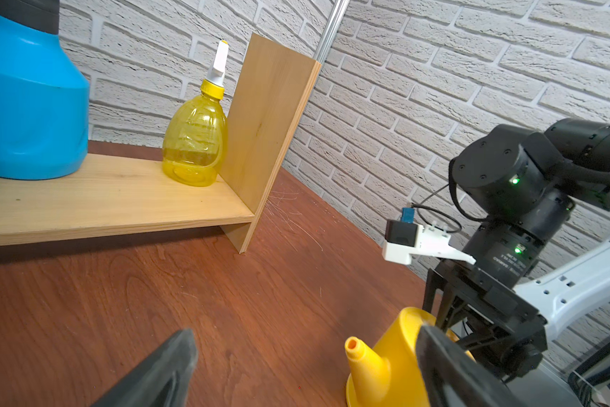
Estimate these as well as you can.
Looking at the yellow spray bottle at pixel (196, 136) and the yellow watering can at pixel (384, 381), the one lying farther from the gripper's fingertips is the yellow spray bottle.
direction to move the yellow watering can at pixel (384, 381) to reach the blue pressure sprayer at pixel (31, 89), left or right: left
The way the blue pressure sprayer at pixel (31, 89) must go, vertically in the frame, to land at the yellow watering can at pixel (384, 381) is down.
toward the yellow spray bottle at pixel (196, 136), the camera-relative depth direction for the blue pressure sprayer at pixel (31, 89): farther
